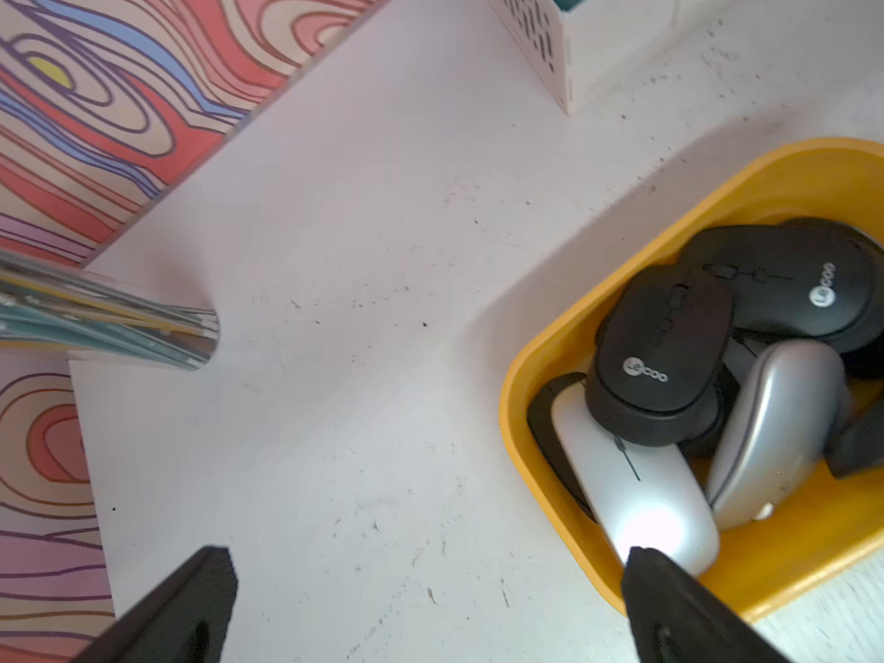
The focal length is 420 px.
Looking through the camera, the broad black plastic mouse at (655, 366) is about 22.0cm away.
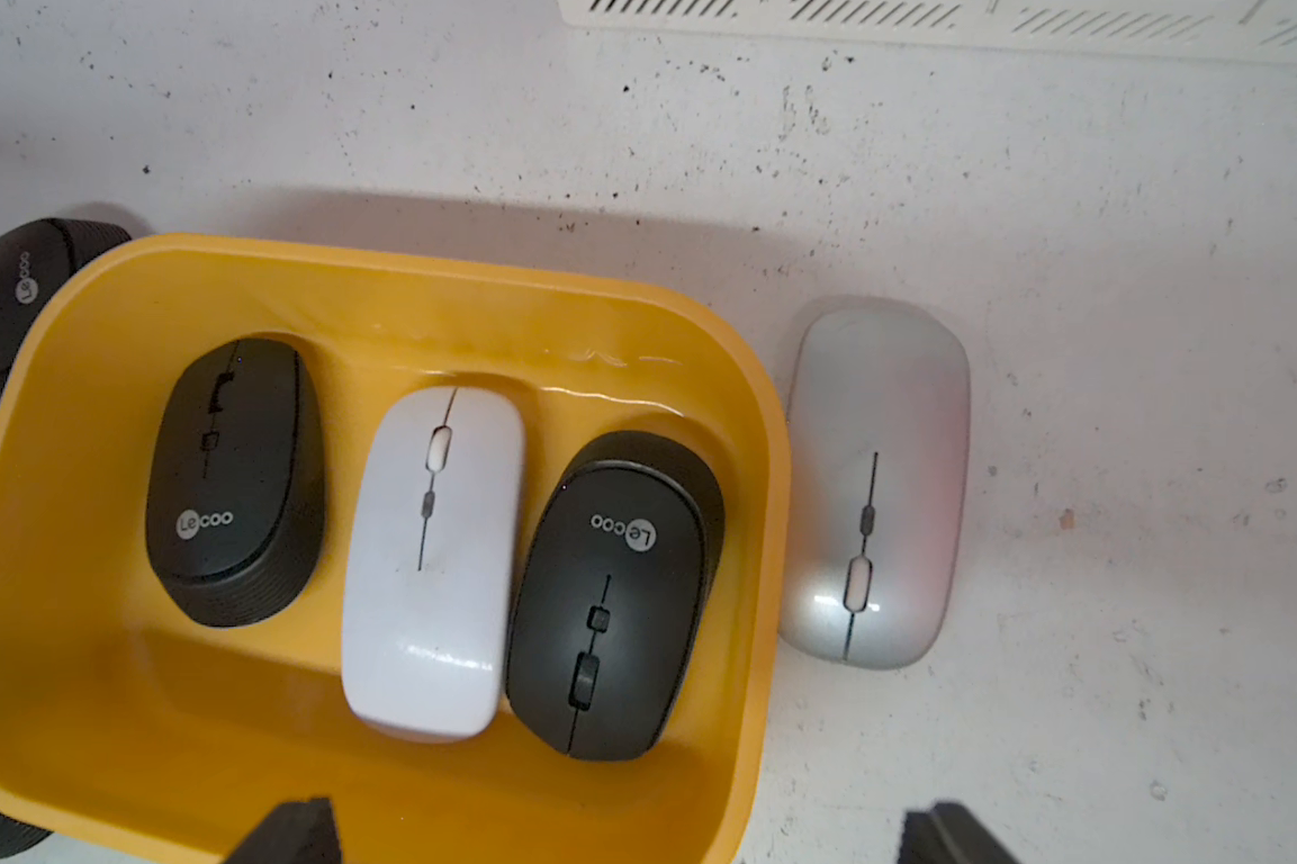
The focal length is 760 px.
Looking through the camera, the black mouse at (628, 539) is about 23.7cm away.
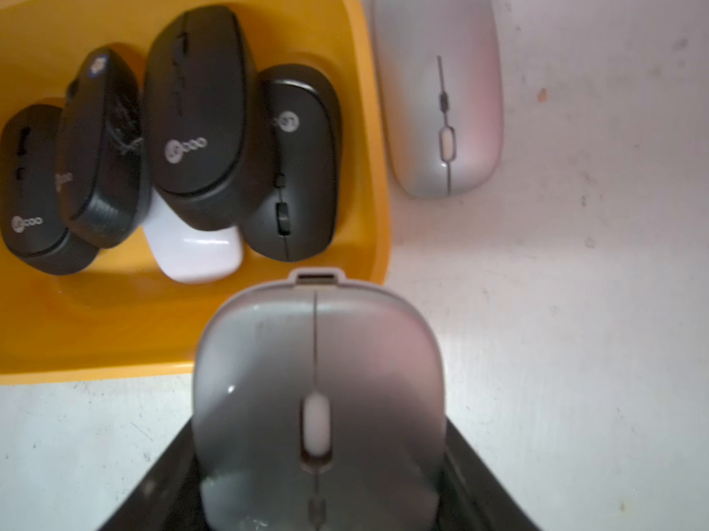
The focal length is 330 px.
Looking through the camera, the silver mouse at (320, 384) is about 7.2cm away.
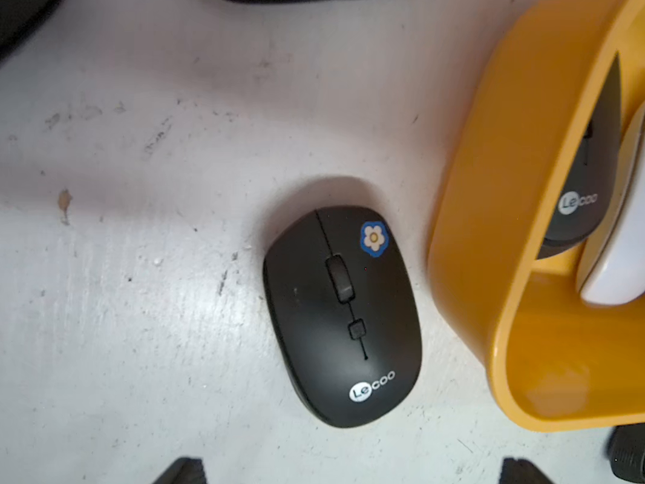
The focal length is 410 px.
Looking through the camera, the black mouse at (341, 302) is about 15.3cm away.
